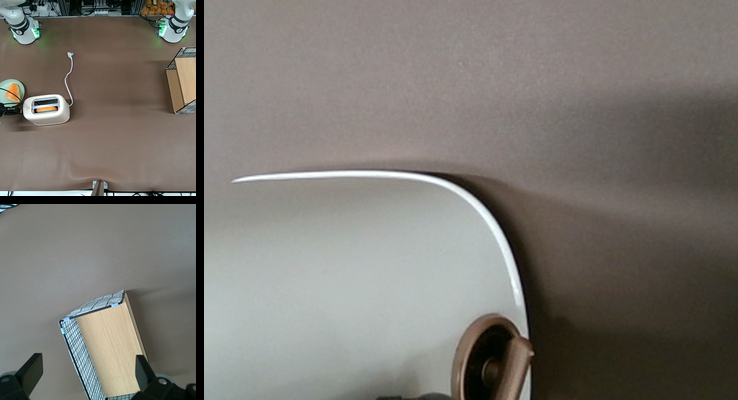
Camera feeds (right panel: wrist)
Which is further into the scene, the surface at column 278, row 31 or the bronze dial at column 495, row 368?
surface at column 278, row 31
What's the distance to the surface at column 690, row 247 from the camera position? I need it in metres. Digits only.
0.194
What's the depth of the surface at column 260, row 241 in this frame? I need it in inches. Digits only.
6.3
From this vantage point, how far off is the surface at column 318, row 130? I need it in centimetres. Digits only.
30.3
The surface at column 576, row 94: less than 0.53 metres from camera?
yep
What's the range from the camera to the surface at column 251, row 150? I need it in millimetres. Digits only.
346
